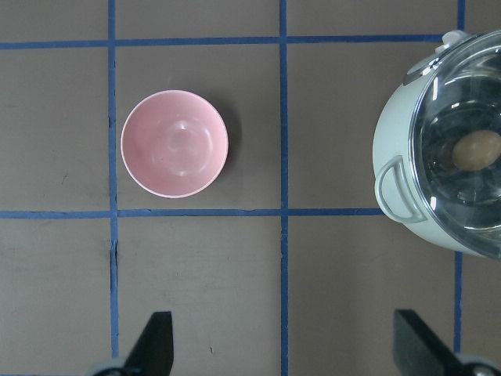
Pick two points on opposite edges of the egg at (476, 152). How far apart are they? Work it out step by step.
True span ≈ 4.9 cm
Edges: (476, 131), (476, 170)
Span in the image = 170 − 131 = 39 px
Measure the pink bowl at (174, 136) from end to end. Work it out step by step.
True span ≈ 13.4 cm
Edges: (174, 90), (174, 197)
Span in the image = 197 − 90 = 107 px
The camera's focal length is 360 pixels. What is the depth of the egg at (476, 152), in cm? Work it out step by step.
Depth = focal length × true span / span in the image = 360 × 4.9 / 39 = 45.2 cm
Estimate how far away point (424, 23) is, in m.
0.495
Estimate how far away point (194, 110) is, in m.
0.476
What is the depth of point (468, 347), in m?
0.499
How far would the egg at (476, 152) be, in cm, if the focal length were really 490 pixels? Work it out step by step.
Depth = focal length × true span / span in the image = 490 × 4.9 / 39 = 61.6 cm
